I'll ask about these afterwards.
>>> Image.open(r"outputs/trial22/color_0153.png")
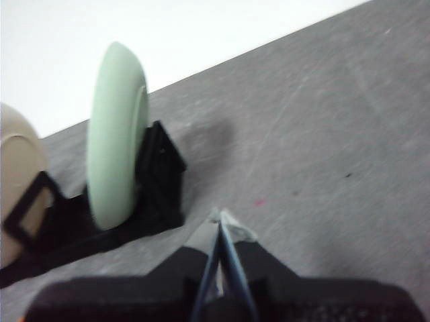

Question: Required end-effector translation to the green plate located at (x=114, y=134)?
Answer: left 86 millimetres, up 3 millimetres, forward 123 millimetres

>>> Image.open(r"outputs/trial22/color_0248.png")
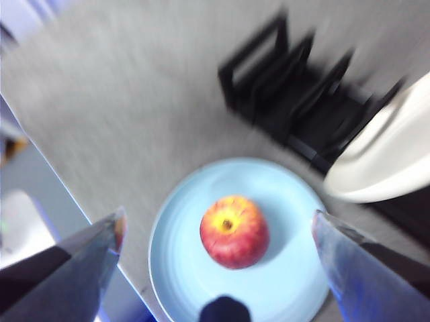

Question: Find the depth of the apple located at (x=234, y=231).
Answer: 289 millimetres

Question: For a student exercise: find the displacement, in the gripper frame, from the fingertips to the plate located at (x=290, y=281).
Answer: right 74 millimetres, down 165 millimetres, forward 138 millimetres

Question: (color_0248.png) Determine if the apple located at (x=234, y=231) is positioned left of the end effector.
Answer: no

